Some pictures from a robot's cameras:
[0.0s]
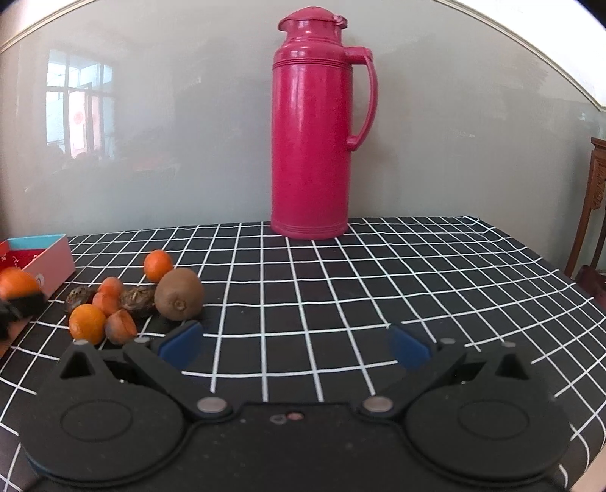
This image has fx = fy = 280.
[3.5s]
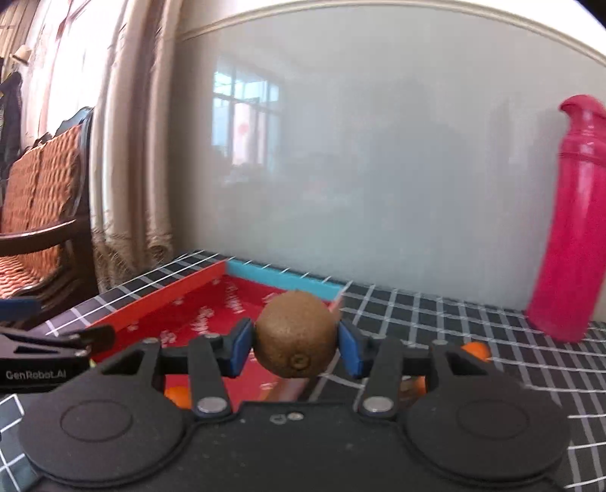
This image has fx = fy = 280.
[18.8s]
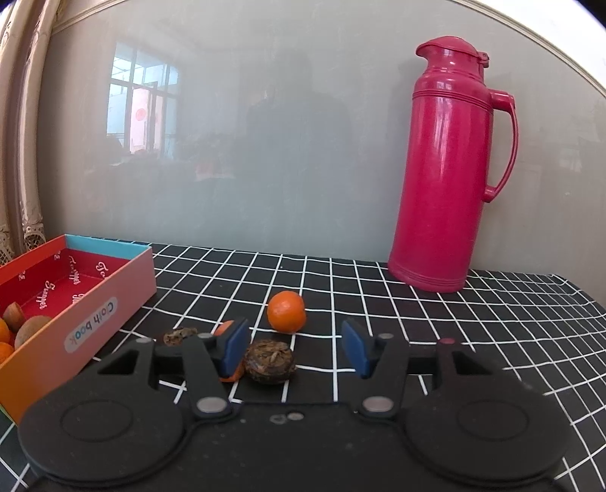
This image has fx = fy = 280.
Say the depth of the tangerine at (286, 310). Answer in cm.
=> approx. 26.0 cm
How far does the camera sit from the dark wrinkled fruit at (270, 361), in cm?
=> approx. 20.4 cm
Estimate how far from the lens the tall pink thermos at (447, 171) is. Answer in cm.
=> approx. 33.4 cm
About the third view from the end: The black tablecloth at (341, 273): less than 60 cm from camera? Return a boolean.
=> true
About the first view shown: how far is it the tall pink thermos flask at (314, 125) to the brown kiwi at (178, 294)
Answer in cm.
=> approx. 30.6 cm
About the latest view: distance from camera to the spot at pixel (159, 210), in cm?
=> approx. 49.6 cm
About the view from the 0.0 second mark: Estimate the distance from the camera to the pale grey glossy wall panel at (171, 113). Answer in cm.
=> approx. 44.6 cm
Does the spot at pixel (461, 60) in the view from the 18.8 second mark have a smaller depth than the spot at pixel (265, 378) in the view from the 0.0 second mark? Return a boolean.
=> false
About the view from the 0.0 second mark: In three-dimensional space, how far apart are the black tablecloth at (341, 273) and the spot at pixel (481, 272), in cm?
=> approx. 21.8 cm
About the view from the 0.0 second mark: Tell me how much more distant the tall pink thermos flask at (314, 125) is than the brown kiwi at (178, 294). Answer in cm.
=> approx. 14.8 cm
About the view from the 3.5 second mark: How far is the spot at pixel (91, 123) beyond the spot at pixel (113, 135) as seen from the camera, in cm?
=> approx. 7.8 cm
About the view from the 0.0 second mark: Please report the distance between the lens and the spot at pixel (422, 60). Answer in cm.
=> approx. 45.0 cm
